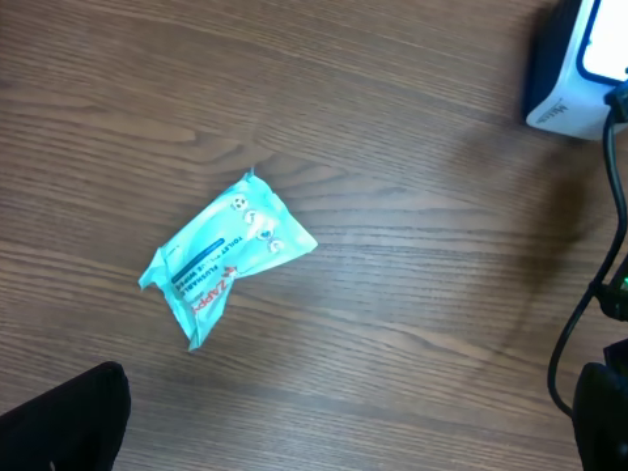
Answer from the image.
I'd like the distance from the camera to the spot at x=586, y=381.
8.0 centimetres

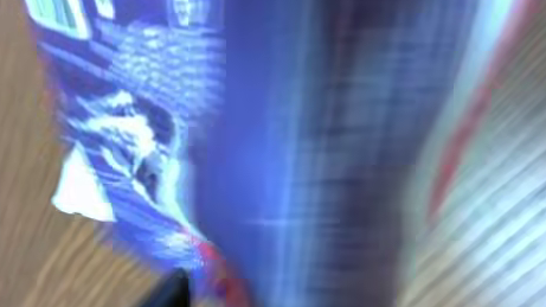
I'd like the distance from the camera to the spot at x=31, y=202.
25.9 centimetres

